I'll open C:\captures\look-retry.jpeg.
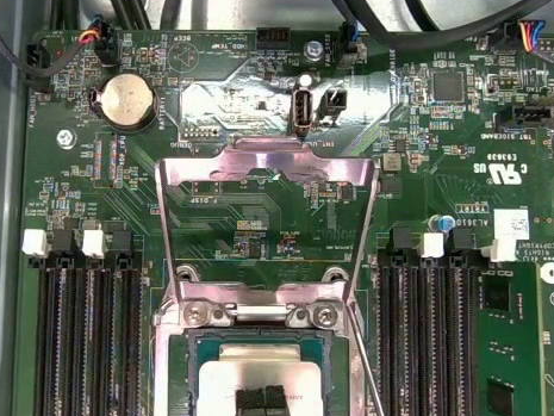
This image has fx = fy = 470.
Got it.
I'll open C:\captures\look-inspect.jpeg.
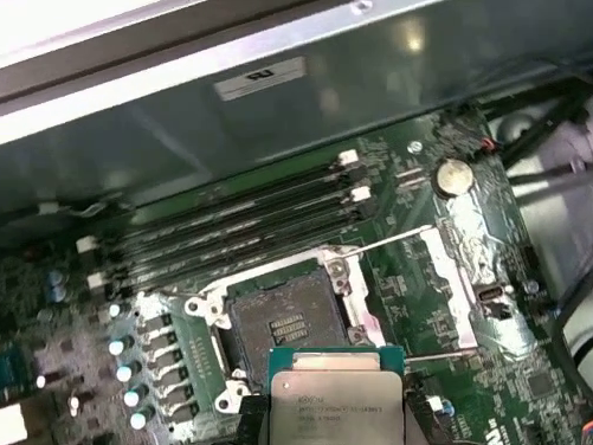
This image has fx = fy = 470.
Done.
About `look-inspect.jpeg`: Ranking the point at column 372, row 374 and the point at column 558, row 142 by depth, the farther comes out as the point at column 558, row 142.
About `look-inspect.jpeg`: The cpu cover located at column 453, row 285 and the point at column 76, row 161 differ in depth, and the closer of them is the point at column 76, row 161.
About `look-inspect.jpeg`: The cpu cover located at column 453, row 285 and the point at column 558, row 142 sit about 11 centimeters from each other.
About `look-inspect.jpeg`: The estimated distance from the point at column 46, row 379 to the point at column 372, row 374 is 20 centimeters.
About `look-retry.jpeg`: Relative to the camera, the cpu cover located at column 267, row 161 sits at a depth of 17 centimeters.
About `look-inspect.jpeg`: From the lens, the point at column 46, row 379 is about 26 centimeters away.
